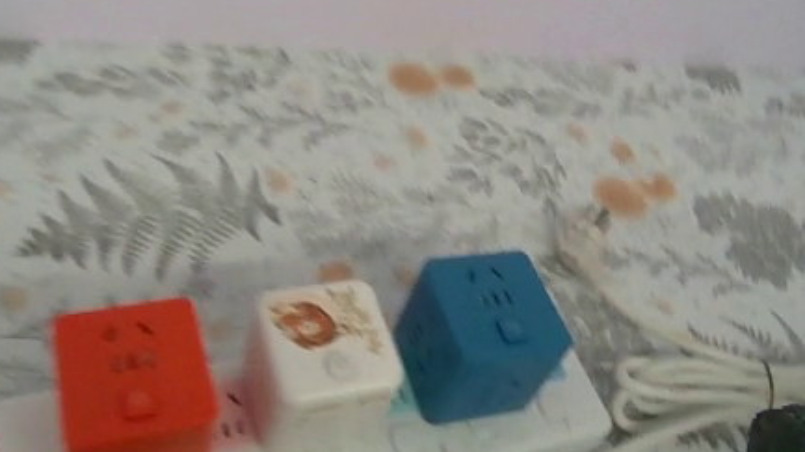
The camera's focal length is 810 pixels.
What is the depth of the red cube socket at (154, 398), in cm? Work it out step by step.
Real size ≈ 5.8 cm
Edges: (59, 412), (212, 390)
Size in the image = √((212 - 59)² + (412 - 390)²) = 155 px
Distance from the camera = focal length · real size / size in the image = 810 · 5.8 / 155 = 30.3 cm
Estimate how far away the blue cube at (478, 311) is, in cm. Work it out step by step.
Real size ≈ 7.8 cm
Edges: (469, 255), (496, 414)
Size in the image = √((496 - 469)² + (414 - 255)²) = 161 px
Distance from the camera = focal length · real size / size in the image = 810 · 7.8 / 161 = 39.2 cm
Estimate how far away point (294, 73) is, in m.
0.614
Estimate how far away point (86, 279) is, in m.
0.449
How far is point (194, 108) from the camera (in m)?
0.563
